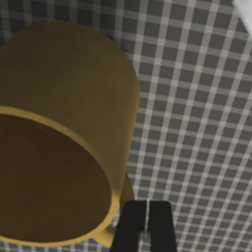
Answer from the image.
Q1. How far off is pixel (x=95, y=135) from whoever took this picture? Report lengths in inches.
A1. 5.0in

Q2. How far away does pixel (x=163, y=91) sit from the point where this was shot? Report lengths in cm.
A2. 19.6cm

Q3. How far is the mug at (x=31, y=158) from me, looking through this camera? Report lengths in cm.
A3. 20.4cm

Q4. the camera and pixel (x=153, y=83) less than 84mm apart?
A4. No

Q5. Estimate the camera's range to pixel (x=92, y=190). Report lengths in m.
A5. 0.181m

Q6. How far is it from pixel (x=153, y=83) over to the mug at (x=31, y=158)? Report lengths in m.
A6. 0.082m

